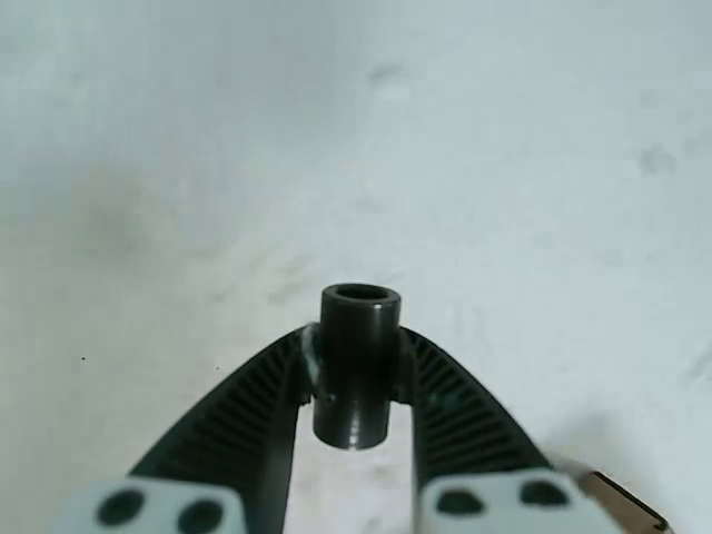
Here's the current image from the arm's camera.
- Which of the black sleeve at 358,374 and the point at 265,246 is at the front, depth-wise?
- the black sleeve at 358,374
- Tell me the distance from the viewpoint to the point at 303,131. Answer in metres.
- around 0.215m
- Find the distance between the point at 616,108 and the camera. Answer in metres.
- around 0.241m
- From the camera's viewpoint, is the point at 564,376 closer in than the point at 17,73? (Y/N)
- N
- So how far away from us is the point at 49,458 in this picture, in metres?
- around 0.207m
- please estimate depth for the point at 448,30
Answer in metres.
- around 0.222m
